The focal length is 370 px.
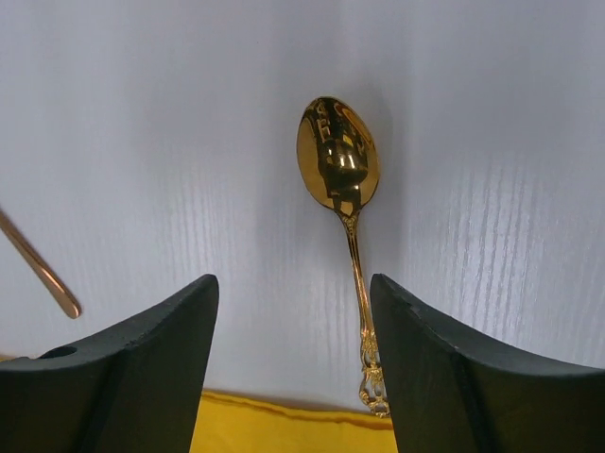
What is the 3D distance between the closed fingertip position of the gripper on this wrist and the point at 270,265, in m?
0.040

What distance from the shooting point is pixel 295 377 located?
201 mm

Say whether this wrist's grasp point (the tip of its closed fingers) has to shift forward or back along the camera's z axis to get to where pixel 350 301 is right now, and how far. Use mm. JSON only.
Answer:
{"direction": "forward", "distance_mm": 34}

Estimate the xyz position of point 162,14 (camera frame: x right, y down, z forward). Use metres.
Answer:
(-0.064, -0.098, 0.166)

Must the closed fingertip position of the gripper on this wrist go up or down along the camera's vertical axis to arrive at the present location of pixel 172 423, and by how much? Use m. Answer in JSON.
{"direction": "down", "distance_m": 0.030}

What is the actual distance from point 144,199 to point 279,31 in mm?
107

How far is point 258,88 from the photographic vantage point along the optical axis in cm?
16.6

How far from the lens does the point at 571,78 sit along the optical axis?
139 mm

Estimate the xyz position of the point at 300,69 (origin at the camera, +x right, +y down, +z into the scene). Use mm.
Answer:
(-1, -69, 160)

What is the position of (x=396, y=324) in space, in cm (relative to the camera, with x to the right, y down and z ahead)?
(2.8, 2.8, 11.0)

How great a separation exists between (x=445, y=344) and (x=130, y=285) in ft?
0.600

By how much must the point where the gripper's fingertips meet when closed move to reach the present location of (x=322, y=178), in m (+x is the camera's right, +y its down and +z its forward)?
(0.012, -0.041, 0.000)

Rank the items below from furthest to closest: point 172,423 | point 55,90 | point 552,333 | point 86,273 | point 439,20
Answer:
point 86,273, point 55,90, point 552,333, point 439,20, point 172,423

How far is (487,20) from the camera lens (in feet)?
0.460

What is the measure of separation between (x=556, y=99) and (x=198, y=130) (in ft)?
0.499

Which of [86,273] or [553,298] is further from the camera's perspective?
[86,273]

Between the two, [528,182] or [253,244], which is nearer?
[528,182]

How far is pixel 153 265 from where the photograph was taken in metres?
0.203

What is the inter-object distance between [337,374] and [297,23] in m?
0.170

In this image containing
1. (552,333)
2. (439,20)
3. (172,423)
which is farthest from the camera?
(552,333)

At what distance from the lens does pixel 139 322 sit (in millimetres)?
93

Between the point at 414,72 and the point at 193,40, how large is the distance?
0.099m

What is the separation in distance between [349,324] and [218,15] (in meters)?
0.156

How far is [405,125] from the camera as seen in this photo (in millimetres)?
156

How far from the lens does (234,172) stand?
0.178 metres

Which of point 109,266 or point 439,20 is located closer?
point 439,20

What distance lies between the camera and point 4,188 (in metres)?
0.212
